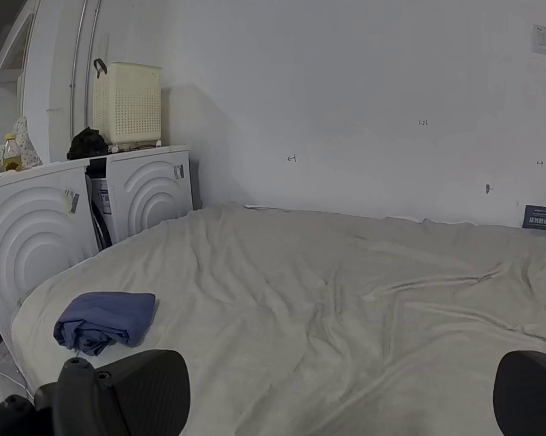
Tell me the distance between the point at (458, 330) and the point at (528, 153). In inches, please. Looks like 41.7 inches.
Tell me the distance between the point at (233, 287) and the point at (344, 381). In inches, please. Looks like 14.1 inches.
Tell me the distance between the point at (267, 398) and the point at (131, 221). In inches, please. Looks like 43.1 inches.
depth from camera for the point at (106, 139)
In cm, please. The camera is 131.2 centimetres from the point at (106, 139).
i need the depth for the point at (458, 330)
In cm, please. Roughly 41.0 centimetres from the viewpoint.
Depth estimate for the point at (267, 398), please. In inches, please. 13.6 inches from the camera.
